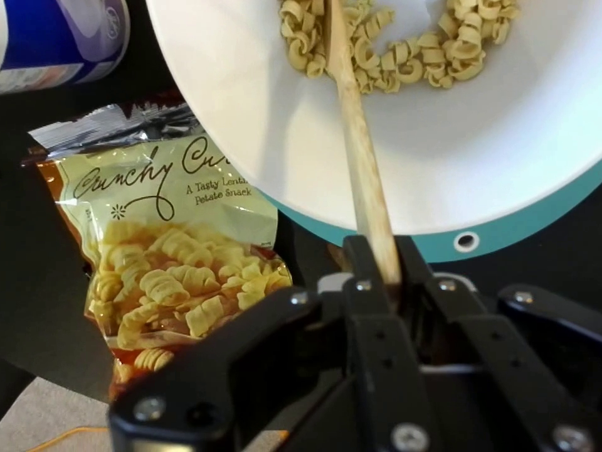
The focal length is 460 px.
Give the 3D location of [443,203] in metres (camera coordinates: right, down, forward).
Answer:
(0.092, -0.014, 0.297)

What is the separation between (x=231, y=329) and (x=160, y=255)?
0.325 metres

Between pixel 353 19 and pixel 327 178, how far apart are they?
0.137 m

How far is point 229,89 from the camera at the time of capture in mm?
285

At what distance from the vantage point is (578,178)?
0.267 metres

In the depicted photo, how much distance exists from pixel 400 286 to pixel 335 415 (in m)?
0.068

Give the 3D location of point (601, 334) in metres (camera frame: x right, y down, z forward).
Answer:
(0.067, 0.024, 0.103)

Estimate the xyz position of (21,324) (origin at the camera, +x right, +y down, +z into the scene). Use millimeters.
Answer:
(-330, 116, 541)

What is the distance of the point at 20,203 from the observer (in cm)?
48.3

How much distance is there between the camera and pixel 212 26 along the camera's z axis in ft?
0.903

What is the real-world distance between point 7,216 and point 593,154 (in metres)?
0.530

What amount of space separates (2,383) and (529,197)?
3.586ft

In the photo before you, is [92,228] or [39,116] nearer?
[92,228]

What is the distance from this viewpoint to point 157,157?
378mm

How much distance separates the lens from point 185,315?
1.494 feet

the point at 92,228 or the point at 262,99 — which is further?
the point at 92,228

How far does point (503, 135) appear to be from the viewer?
30.9 cm

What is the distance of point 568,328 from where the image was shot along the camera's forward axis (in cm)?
10.7

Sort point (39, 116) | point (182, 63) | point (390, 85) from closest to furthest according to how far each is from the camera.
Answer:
1. point (182, 63)
2. point (390, 85)
3. point (39, 116)

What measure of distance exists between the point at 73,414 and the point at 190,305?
4.975ft

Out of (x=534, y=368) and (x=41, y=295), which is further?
(x=41, y=295)

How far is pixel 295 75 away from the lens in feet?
1.078

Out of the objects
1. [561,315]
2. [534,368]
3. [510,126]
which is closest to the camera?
[534,368]
